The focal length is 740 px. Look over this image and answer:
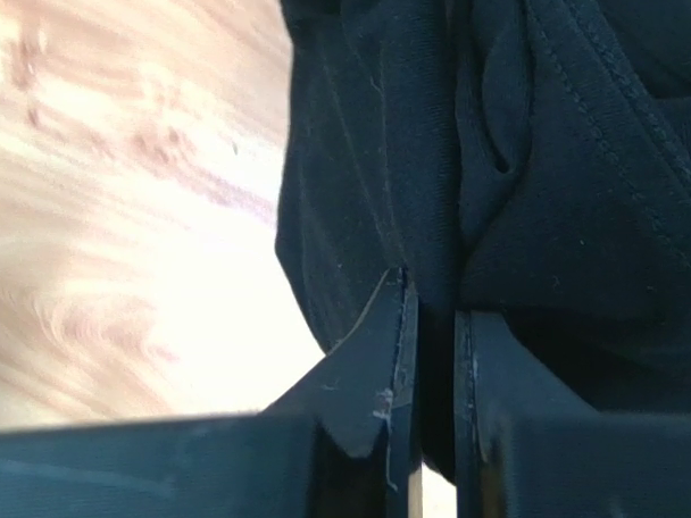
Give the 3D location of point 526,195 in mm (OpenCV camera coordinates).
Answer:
(32, -11, 127)

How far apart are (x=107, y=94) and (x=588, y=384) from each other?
13.32 inches

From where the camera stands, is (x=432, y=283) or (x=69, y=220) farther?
(x=69, y=220)

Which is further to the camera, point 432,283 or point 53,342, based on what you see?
point 53,342

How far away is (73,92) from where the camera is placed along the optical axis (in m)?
0.412

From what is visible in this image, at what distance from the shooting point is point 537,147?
5.04 inches

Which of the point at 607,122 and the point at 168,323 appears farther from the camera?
the point at 168,323

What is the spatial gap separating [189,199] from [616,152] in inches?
12.24

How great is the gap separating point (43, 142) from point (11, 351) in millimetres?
115

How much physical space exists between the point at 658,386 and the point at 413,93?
0.079m

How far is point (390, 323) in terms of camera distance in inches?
4.50

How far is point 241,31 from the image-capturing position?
39.5cm

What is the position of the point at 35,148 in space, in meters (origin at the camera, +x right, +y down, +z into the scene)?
(-0.165, -0.061, 0.418)

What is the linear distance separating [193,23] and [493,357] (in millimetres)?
347

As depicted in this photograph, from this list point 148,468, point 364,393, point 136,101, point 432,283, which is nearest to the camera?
point 148,468

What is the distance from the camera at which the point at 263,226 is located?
402 mm

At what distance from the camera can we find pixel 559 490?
0.106ft

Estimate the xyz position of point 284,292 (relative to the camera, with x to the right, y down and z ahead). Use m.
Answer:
(-0.031, 0.017, 0.403)

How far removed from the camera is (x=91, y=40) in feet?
1.338

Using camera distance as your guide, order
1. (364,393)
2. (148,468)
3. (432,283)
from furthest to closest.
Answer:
(432,283)
(364,393)
(148,468)

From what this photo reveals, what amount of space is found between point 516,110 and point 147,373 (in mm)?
331

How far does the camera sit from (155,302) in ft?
1.360

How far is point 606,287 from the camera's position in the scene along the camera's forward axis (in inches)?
5.07
